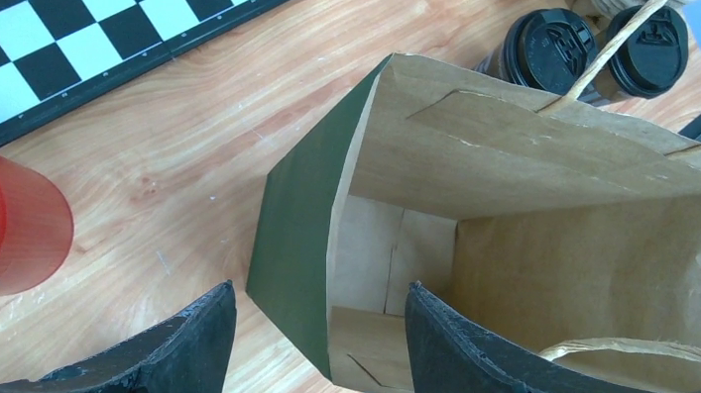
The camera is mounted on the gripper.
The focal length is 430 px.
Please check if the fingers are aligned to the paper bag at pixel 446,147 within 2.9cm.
Nope.
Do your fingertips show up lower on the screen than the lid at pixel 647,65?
Yep.
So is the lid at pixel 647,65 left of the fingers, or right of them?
For the lid at pixel 647,65, it's right.
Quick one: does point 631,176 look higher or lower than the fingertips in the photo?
In the photo, point 631,176 appears higher than the fingertips.
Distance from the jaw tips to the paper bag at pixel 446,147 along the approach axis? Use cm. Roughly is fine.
Close to 10cm.
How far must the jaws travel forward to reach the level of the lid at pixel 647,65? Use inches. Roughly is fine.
The lid at pixel 647,65 is 12in ahead.
